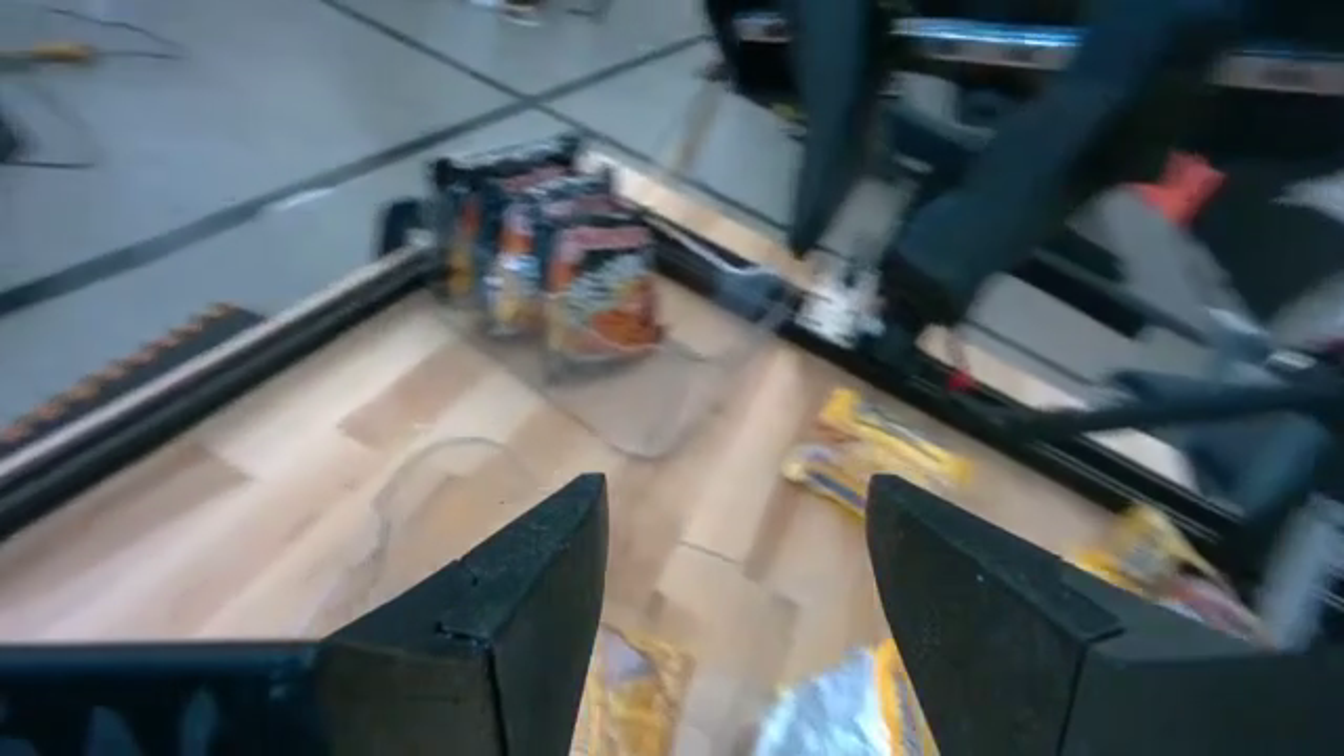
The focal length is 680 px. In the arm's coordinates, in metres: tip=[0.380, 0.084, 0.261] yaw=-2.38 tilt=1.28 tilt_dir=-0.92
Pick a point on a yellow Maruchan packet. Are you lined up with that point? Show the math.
Yellow Maruchan packet: pixel (866, 448)
Where the gripper would land if lowered vertically: below the picture
Offset right in the picture ≈ 0.213 m
Offset up in the picture ≈ 0.304 m
Picture right, in the arm's axes = (cos(yaw), sin(yaw)) = (cos(-2.38), sin(-2.38)) = (-0.724, -0.690)
Picture up, in the arm's axes = (-sin(yaw), cos(yaw)) = (0.690, -0.724)
Move = offset right · picture right + offset up · picture up = 0.213 · (-0.724, -0.690) + 0.304 · (0.690, -0.724) = (0.056, -0.367) m
New position = tip + move = (0.380, 0.084) + (0.056, -0.367) = (0.436, -0.283) m
Length of the move = √(0.056² + (-0.367)²) = 0.371 m
Lined up (within 0.02 m)? 0.371 ≥ 0.02, so no
